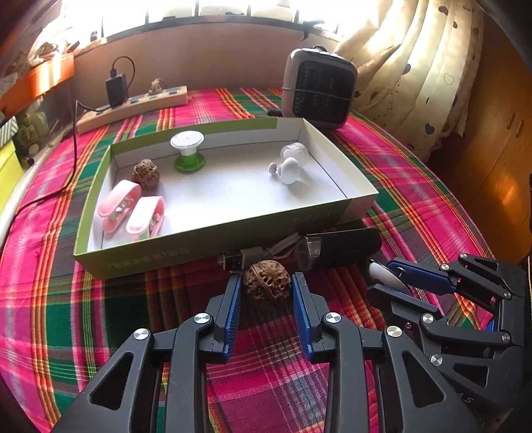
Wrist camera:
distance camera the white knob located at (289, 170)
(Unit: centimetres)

About 18.6 centimetres

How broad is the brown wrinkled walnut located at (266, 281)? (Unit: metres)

About 0.026 metres

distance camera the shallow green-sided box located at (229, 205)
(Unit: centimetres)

About 17.4 centimetres

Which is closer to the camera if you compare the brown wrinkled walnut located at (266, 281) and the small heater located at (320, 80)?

The brown wrinkled walnut

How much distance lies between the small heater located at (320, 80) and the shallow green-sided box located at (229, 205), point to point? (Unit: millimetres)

About 237 millimetres

